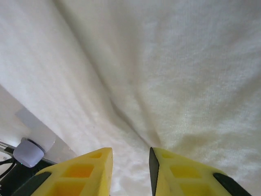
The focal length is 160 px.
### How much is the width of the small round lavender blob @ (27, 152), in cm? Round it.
4 cm

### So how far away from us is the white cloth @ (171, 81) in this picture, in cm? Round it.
7 cm

